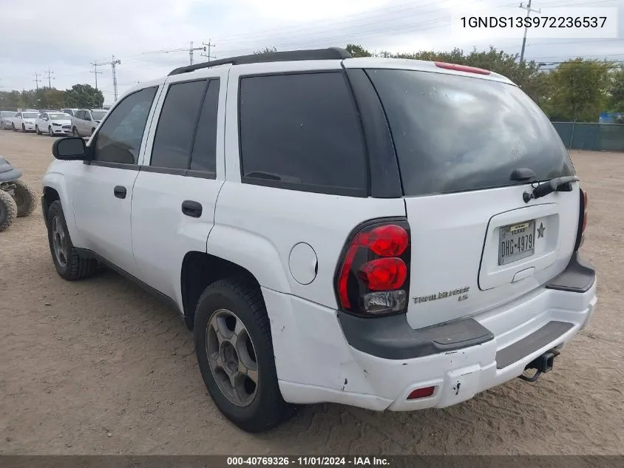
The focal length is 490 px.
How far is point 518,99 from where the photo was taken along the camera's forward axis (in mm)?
2769

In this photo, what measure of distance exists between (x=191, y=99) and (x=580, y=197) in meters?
2.38

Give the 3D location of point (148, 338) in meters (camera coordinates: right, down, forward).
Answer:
(-1.23, 0.79, 3.71)

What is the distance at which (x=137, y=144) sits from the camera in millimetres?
3476

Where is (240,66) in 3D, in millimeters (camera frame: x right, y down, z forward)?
(-397, -930, 2738)

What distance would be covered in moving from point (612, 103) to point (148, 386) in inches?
1580

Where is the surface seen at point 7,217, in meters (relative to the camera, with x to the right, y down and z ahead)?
(-4.19, -0.22, 6.77)

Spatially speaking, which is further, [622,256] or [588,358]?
[622,256]

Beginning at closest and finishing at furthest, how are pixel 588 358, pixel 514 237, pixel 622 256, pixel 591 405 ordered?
pixel 514 237, pixel 591 405, pixel 588 358, pixel 622 256

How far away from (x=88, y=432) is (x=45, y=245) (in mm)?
4247

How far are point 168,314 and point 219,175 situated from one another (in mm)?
1917

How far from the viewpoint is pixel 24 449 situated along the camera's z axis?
2.52 meters

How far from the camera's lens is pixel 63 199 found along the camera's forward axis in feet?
14.5

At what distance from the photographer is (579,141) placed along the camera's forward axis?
30.4 m

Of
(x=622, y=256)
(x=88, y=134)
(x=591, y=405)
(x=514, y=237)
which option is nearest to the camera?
(x=514, y=237)

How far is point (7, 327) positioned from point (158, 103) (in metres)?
2.16

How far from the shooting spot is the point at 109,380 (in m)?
3.13

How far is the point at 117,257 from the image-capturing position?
376 centimetres

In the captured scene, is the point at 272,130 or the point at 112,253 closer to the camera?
the point at 272,130

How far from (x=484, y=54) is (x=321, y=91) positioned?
38970mm

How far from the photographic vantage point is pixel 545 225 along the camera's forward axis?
8.40 ft

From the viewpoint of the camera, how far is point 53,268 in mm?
5263

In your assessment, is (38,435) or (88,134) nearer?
(38,435)
